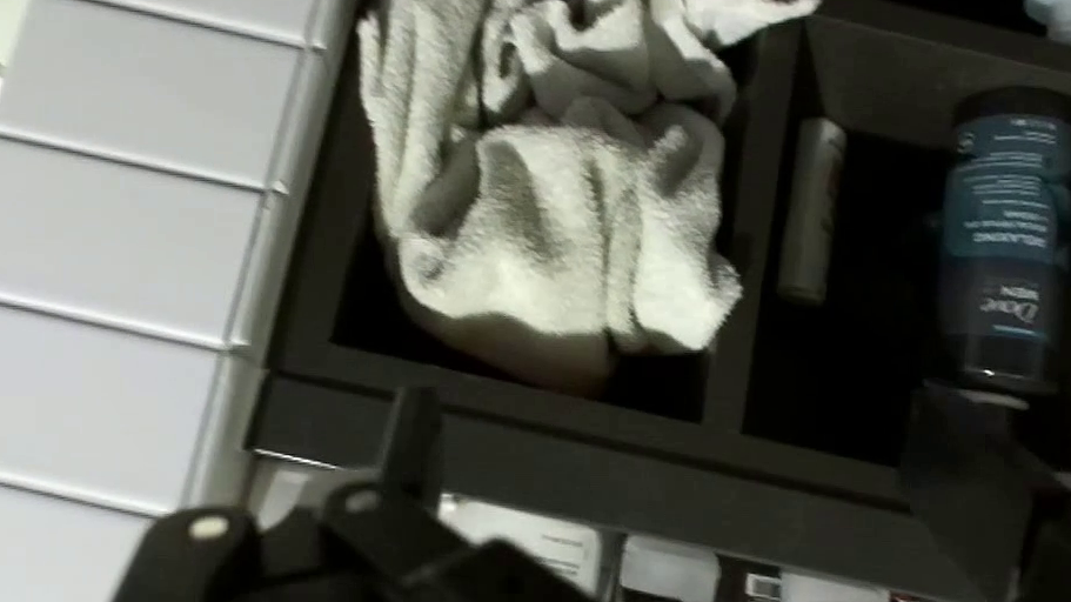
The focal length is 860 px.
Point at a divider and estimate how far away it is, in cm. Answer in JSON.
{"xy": [758, 238], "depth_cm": 44.5}
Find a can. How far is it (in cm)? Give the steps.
Pixel: (1003, 214)
Edge pixels: (991, 389), (1017, 85)
Apparent span = sqrt((1017 - 991)**2 + (389 - 85)**2) = 305 px
Physical span ~ 17.0 cm
Depth = focal length * physical span / apparent span = 860 * 17.0 / 305 = 47.9 cm
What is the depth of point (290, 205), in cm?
40.4
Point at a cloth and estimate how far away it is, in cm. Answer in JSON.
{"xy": [537, 214], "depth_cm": 41.8}
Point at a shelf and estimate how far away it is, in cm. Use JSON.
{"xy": [608, 473], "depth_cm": 41.3}
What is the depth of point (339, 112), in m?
0.421
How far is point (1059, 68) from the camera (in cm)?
46.2
